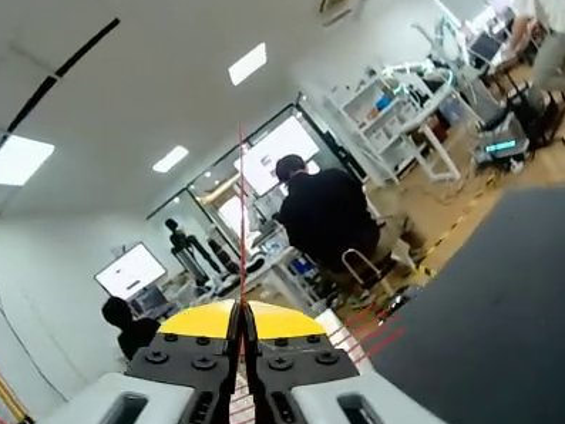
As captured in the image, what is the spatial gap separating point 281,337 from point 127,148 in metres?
3.80

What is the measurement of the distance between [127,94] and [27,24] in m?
1.42

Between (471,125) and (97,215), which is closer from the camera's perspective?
(471,125)

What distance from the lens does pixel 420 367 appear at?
0.37 meters

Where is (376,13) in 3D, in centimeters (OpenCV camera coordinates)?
(186.0, -351.3, 442.1)

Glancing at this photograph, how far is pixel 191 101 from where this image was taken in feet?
11.25

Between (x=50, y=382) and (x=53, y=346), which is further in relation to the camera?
(x=53, y=346)

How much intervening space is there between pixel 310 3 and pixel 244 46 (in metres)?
1.06

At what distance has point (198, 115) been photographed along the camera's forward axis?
396.9cm

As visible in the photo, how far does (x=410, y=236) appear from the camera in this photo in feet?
6.42

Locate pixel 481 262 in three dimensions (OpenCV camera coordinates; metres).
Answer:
(0.365, 0.103, 0.454)

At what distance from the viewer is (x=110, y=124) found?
2.55 metres

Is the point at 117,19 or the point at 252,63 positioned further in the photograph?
the point at 252,63

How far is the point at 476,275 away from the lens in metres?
0.44

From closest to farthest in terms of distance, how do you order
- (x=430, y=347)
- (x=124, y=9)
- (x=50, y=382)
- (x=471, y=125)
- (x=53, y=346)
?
(x=430, y=347)
(x=124, y=9)
(x=50, y=382)
(x=53, y=346)
(x=471, y=125)

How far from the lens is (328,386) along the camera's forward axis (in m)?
0.06

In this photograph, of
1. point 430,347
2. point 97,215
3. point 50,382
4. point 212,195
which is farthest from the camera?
point 212,195

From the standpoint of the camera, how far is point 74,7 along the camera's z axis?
111.0cm

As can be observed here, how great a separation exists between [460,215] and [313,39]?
3554mm

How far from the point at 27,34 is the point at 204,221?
15.471ft

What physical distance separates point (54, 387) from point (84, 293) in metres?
1.44

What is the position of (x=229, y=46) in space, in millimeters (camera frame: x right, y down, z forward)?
(-535, -1781, 2845)

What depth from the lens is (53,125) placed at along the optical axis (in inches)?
74.01
